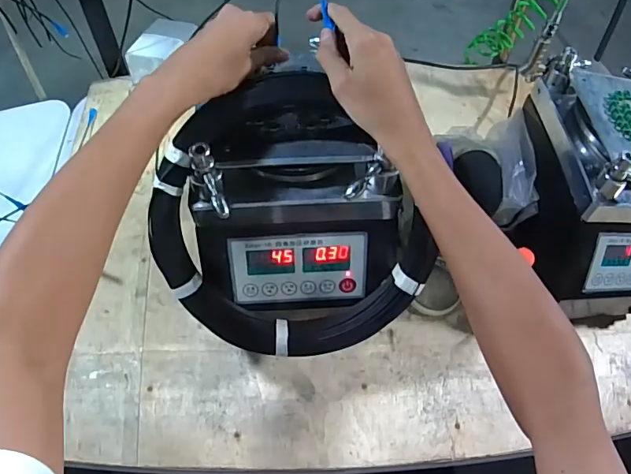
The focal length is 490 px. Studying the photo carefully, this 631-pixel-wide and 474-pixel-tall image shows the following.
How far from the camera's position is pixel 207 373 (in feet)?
2.041

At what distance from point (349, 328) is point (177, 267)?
197mm

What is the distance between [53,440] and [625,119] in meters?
0.676

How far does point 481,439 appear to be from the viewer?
582 mm

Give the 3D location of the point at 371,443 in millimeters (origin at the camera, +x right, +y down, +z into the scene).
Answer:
(78, 263, 583)

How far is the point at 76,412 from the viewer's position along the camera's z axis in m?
0.583

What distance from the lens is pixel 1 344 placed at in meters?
0.226

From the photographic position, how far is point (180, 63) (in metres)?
0.379

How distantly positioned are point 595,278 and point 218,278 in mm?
485

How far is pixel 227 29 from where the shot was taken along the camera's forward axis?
0.396 m

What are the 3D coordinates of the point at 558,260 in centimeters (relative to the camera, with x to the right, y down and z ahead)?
(33.3, 2.4, 60.3)

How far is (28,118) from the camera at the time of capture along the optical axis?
0.922 metres

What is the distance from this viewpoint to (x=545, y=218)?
624 mm

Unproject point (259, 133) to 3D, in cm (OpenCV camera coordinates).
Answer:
(-5.4, -10.3, 47.2)

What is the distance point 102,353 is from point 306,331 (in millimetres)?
311

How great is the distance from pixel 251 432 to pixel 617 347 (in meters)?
0.580

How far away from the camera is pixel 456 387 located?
623 millimetres
